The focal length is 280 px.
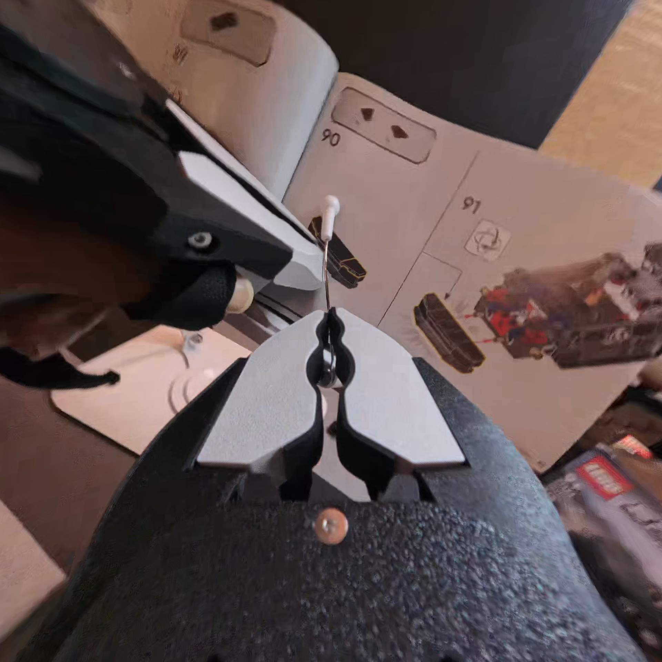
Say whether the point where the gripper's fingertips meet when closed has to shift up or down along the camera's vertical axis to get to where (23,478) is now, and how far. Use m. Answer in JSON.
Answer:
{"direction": "down", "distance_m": 0.108}

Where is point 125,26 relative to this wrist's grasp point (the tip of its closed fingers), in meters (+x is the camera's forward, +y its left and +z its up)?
(0.000, 0.107, 0.150)

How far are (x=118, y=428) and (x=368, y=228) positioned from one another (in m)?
0.253

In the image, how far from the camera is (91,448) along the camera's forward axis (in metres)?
0.216

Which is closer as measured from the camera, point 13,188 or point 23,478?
point 13,188

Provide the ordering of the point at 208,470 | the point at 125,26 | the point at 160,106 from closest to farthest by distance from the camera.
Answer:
the point at 208,470 → the point at 160,106 → the point at 125,26

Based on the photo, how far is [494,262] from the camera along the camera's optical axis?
13.2 centimetres

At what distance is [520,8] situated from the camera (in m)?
0.125

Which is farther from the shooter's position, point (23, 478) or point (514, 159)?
point (23, 478)

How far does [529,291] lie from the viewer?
128 millimetres

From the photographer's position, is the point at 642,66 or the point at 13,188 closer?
the point at 13,188

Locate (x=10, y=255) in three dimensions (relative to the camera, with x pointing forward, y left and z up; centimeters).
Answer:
(6.1, 7.0, 1.7)

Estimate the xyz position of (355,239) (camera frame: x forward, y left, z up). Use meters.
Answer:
(0.147, -0.013, 0.049)

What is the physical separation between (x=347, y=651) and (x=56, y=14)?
129 millimetres

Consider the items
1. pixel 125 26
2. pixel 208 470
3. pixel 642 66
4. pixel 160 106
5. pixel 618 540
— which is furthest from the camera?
pixel 618 540

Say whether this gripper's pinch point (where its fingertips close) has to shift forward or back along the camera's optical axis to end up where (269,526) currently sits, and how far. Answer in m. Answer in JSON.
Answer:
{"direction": "back", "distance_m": 0.095}

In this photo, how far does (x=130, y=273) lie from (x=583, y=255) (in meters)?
0.173

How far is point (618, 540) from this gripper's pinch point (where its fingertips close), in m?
0.340

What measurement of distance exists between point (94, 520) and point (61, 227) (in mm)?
217

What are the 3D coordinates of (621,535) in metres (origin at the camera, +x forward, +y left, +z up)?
(0.247, -0.258, -0.182)

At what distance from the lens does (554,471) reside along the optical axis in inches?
11.44

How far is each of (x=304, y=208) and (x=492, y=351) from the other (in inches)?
4.78

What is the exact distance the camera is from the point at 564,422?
13.0cm

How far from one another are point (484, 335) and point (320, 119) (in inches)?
5.45

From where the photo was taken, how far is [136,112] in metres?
0.064

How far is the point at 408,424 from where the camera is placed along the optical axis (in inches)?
2.85

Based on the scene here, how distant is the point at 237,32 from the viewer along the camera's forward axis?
4.98 inches
